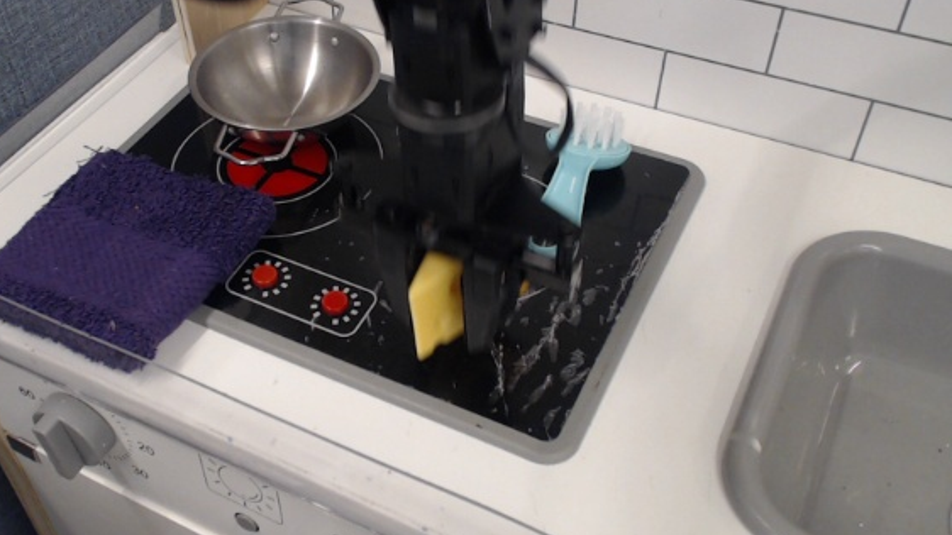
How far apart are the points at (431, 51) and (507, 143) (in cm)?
6.3
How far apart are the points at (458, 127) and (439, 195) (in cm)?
3.8
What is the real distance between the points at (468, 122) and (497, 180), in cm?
4.9
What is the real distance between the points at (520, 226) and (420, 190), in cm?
3.9
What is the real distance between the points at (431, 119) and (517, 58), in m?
0.036
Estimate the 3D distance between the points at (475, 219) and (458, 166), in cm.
2.3
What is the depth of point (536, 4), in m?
0.348
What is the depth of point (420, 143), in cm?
36.1
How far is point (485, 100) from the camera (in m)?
0.348
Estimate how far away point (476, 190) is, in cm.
37.0
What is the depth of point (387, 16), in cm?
34.3
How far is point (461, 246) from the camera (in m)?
0.393
